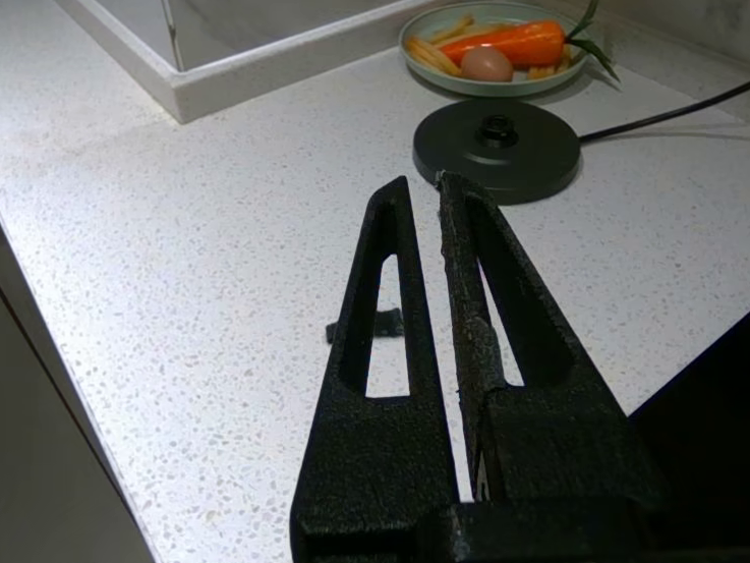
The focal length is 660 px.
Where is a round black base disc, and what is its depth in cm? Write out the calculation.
Pixel: (500, 142)
Endpoints: (419, 125), (576, 173)
Size in the image = √((576 - 419)² + (173 - 125)²) = 164 px
Physical size ≈ 13.9 cm
Depth = focal length × physical size / size in the image = 660 × 13.9 / 164 = 55.9 cm
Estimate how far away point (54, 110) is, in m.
0.643
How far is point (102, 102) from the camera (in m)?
0.653
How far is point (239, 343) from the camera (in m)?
0.414
